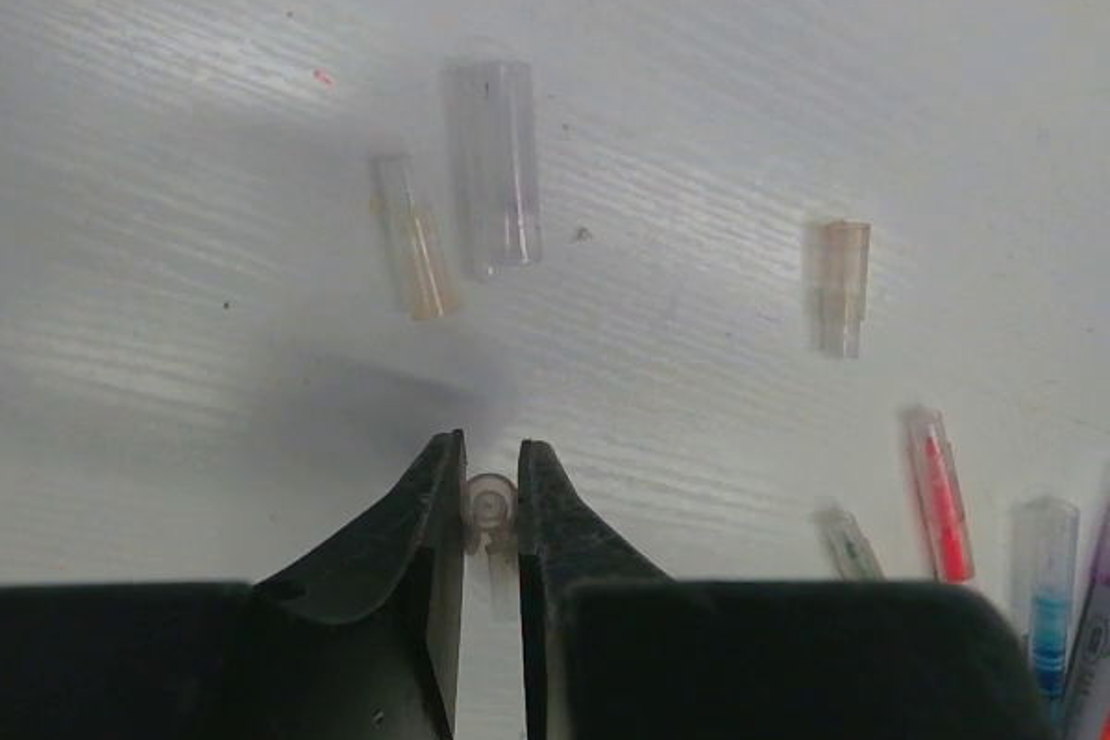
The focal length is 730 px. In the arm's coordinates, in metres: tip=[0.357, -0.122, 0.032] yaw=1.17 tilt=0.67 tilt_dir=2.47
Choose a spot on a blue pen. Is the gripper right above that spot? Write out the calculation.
Blue pen: pixel (1046, 520)
Spot straight below the gripper: (481, 424)
Gap right in the picture ≈ 0.164 m
Gap up in the picture ≈ -0.042 m
Picture right, in the arm's axes = (cos(yaw), sin(yaw)) = (cos(1.17), sin(1.17)) = (0.390, 0.921)
Picture up, in the arm's axes = (-sin(yaw), cos(yaw)) = (-0.921, 0.390)
Move = gap right × picture right + gap up × picture up = 0.164 × (0.390, 0.921) + (-0.042) × (-0.921, 0.390) = (0.103, 0.135) m
Target = tip + move = (0.357, -0.122) + (0.103, 0.135) = (0.460, 0.013) m
Length of the move = √(0.103² + 0.135²) = 0.170 m
Lined up (within 0.02 m)? 0.170 ≥ 0.02, so no
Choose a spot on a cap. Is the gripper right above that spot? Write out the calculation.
Cap: pixel (494, 176)
Spot straight below the gripper: (481, 424)
Gap right in the picture ≈ 0.004 m
Gap up in the picture ≈ 0.056 m
Picture right, in the arm's axes = (cos(yaw), sin(yaw)) = (cos(1.17), sin(1.17)) = (0.390, 0.921)
Picture up, in the arm's axes = (-sin(yaw), cos(yaw)) = (-0.921, 0.390)
Move = gap right × picture right + gap up × picture up = 0.004 × (0.390, 0.921) + 0.056 × (-0.921, 0.390) = (-0.050, 0.026) m
Target = tip + move = (0.357, -0.122) + (-0.050, 0.026) = (0.307, -0.096) m
Length of the move = √((-0.050)² + 0.026²) = 0.056 m
Lined up (within 0.02 m)? 0.056 ≥ 0.02, so no
